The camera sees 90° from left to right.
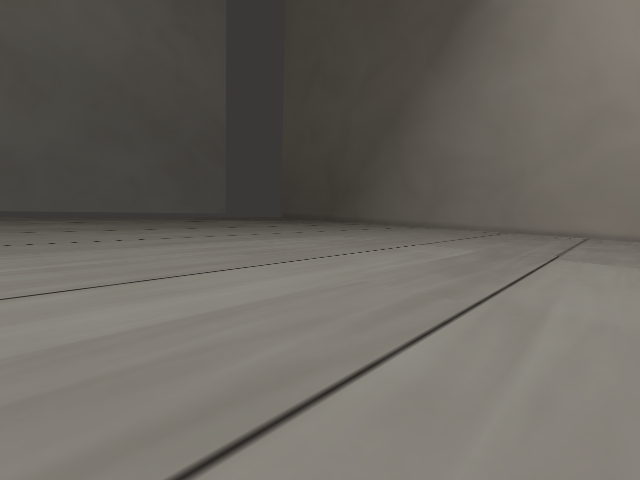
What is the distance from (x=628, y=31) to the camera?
1.308m

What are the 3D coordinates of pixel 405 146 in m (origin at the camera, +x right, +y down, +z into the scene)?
(0.538, -0.588, 2.013)

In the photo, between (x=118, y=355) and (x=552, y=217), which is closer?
(x=118, y=355)

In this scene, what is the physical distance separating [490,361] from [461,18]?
2.111 metres

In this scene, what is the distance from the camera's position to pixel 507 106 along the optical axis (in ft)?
5.308

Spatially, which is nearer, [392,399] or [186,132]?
[392,399]

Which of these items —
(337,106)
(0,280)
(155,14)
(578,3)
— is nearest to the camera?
(0,280)

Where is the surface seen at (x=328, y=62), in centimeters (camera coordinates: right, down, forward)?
(6.4, -133.7, 241.2)

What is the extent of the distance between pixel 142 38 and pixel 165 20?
303 mm

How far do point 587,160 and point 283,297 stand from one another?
1.678 m

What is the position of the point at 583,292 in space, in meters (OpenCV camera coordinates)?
(0.339, 0.067, 0.412)

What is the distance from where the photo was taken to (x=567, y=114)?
4.777 feet

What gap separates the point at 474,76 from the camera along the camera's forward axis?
1717 mm

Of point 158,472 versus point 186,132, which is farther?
point 186,132

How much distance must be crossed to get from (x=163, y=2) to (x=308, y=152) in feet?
6.456

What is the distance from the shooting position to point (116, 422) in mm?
141

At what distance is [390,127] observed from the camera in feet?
6.822

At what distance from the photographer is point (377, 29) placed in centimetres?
210.9

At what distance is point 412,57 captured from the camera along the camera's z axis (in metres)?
1.952

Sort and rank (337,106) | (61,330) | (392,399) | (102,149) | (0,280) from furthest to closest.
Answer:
(102,149) > (337,106) > (0,280) > (61,330) > (392,399)

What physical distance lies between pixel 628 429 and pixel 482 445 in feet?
0.247

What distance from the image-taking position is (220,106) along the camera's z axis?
337.6cm

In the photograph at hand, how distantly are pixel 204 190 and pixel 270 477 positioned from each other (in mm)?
3482
